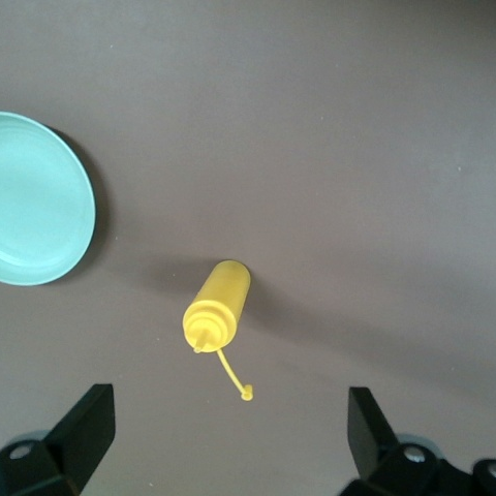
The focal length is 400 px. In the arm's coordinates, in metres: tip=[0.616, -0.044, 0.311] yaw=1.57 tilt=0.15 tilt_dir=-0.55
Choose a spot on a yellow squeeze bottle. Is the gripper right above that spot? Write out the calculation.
Yellow squeeze bottle: at (211, 319)
Where the gripper would land: (269, 237)
Gap right in the picture ≈ -0.042 m
Gap up in the picture ≈ -0.040 m
Picture right, in the arm's axes = (cos(yaw), sin(yaw)) = (cos(1.57), sin(1.57)) = (0.001, 1.000)
Picture up, in the arm's axes = (-sin(yaw), cos(yaw)) = (-1.000, 0.001)
Move = gap right * picture right + gap up * picture up = -0.042 * (0.001, 1.000) + (-0.040) * (-1.000, 0.001) = (0.040, -0.042) m
Goal = tip + move = (0.616, -0.044) + (0.040, -0.042) = (0.656, -0.086) m
Distance to move = sqrt(0.040^2 + (-0.042)^2) = 0.058 m
Lined up (within 0.02 m)? 0.058 >= 0.02, so no
